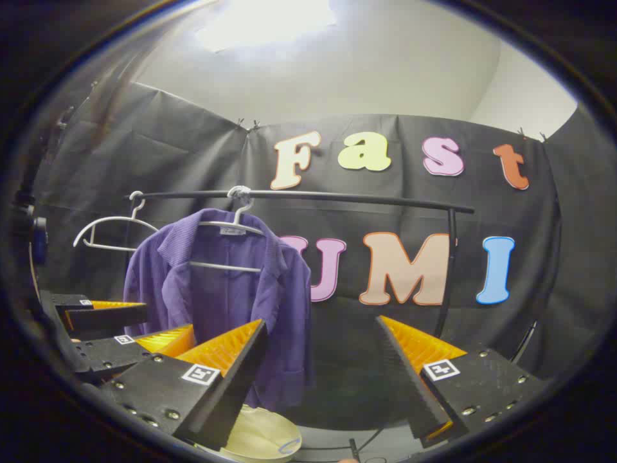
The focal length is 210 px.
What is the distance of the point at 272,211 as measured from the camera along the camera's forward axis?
3.108 feet

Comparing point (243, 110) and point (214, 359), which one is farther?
point (243, 110)

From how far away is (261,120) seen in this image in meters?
1.219

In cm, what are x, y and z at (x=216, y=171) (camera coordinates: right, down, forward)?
(-47.9, -35.4, 94.2)

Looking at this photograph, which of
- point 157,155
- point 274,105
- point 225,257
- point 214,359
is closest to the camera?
point 214,359

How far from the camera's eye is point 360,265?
29.14 inches

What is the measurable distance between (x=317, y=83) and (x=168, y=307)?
4.607ft

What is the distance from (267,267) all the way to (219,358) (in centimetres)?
34.3

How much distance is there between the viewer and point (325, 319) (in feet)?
2.469

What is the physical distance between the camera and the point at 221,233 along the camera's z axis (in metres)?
0.402

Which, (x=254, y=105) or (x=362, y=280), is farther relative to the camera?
(x=254, y=105)

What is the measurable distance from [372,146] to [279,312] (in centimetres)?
82.6

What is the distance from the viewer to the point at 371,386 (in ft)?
1.940

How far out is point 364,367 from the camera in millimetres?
634

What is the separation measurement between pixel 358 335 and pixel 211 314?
0.576m

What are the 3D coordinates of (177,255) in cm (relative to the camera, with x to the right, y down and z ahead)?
(-23.6, 4.7, 30.9)

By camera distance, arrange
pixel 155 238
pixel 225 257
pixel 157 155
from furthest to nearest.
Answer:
1. pixel 157 155
2. pixel 225 257
3. pixel 155 238

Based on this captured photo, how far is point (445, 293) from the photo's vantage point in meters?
0.336

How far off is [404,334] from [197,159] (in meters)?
1.076

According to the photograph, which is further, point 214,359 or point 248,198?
point 248,198

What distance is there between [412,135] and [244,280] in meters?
0.943

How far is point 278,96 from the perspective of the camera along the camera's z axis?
42.29 inches

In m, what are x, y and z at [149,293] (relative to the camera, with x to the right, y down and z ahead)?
(-0.295, 0.125, 0.274)
